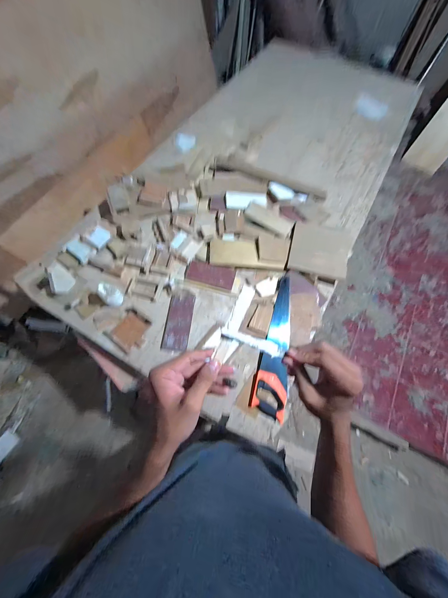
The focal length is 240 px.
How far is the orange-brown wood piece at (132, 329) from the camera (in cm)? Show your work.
Edge pixels: (143, 317), (118, 347)
Real size ≈ 14.5 cm
Size in pixels = √((143 − 118)² + (347 − 317)²) = 39 px
Distance = focal length × real size / size in pixels = 240 × 14.5 / 39 = 89.2 cm
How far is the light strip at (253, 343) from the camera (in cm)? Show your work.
Edge pixels: (221, 330), (284, 354)
Real size ≈ 9.2 cm
Size in pixels = √((284 − 221)² + (354 − 330)²) = 67 px
Distance = focal length × real size / size in pixels = 240 × 9.2 / 67 = 33.0 cm
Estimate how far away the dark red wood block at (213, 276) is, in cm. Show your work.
Edge pixels: (186, 268), (234, 282)
Real size ≈ 20.7 cm
Size in pixels = √((234 − 186)² + (282 − 268)²) = 50 px
Distance = focal length × real size / size in pixels = 240 × 20.7 / 50 = 99.4 cm
